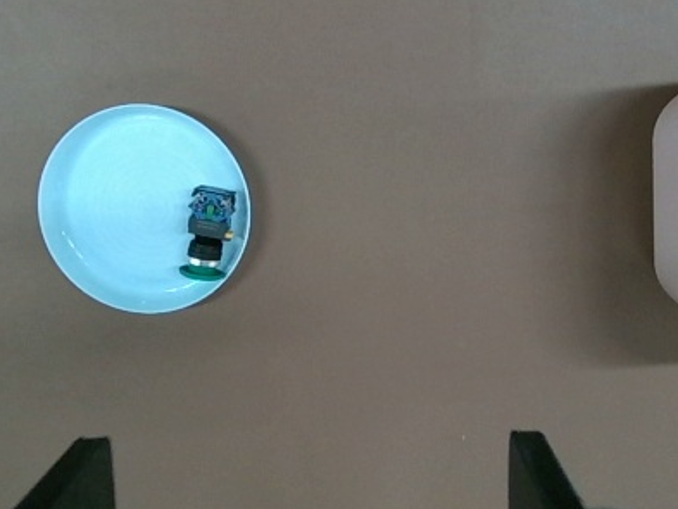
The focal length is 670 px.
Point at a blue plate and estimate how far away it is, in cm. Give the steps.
Pixel: (119, 176)
Opposite edges: (72, 281), (216, 137)
Span in the image = √((216 − 72)² + (281 − 137)²) = 204 px
Physical span ≈ 18.3 cm
Distance = focal length × physical span / span in the image = 670 × 18.3 / 204 = 60.1 cm
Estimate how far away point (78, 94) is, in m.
0.58
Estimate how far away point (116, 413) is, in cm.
63.0
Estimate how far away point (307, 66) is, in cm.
57.7
